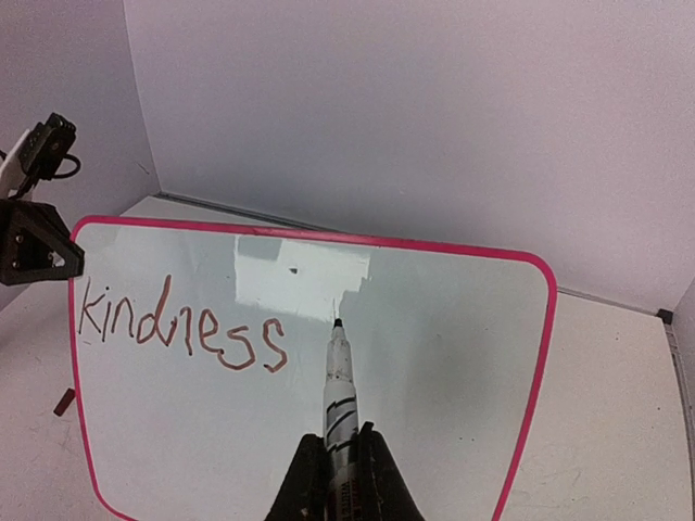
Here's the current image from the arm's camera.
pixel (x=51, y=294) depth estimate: 0.55 meters
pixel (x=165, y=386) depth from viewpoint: 0.24 meters
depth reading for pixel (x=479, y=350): 0.21 meters
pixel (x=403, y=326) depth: 0.22 meters
